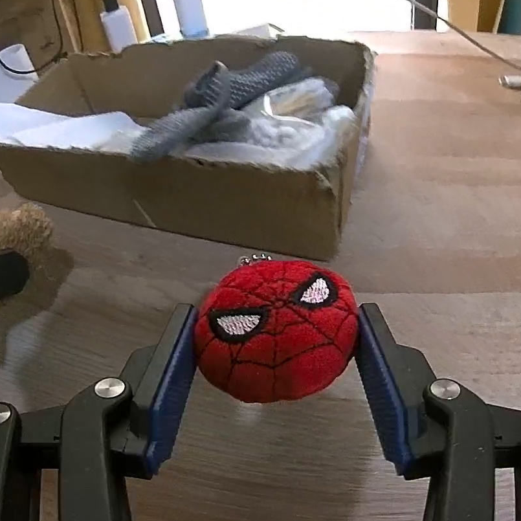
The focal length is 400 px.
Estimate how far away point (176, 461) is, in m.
0.14
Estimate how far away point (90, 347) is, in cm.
18.4
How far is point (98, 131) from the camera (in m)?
0.27
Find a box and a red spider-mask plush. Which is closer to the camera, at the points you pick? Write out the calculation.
Box: at (250, 206), depth ≈ 18.3 cm
Red spider-mask plush: at (276, 332), depth ≈ 10.3 cm
Comparison: 10.3 < 18.3
Answer: red spider-mask plush
